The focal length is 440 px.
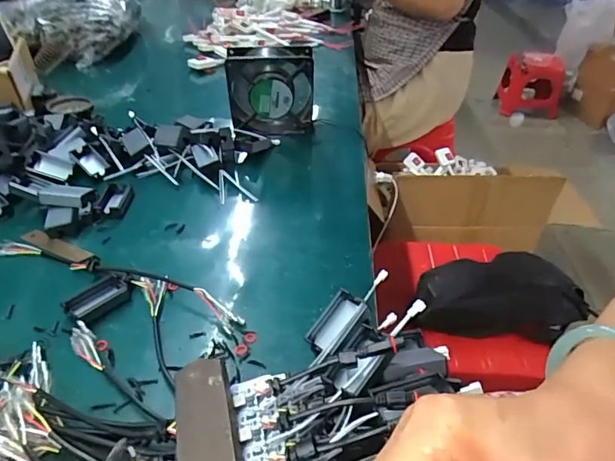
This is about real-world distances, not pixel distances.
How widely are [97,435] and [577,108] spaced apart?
2679mm

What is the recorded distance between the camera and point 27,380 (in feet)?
1.16

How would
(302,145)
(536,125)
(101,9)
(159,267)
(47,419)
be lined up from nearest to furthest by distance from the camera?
1. (47,419)
2. (159,267)
3. (302,145)
4. (101,9)
5. (536,125)

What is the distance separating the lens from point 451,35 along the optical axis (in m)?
1.11

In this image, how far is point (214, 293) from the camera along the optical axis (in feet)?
1.39

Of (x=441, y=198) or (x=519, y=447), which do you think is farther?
(x=441, y=198)

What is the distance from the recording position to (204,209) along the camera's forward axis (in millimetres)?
536

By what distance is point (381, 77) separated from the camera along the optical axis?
1.14 m

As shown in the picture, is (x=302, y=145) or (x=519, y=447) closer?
(x=519, y=447)

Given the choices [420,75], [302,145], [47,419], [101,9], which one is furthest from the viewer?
[420,75]

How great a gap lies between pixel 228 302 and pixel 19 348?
6.99 inches

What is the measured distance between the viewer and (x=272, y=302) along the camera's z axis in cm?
41.4

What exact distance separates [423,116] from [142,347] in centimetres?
104.5

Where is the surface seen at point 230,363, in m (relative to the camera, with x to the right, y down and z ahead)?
(-0.064, 0.110, 0.366)

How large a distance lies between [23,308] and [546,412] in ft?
1.40

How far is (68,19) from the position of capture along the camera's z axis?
34.22 inches

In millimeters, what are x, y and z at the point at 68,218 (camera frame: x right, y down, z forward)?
(-259, -13, 480)

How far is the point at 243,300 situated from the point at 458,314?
1.198 feet

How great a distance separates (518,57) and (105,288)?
234.7 cm

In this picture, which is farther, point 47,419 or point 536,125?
point 536,125

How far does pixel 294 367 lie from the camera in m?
0.36

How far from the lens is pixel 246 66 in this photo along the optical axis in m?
0.61

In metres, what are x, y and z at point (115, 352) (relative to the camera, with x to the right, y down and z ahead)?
(-0.162, 0.103, 0.373)
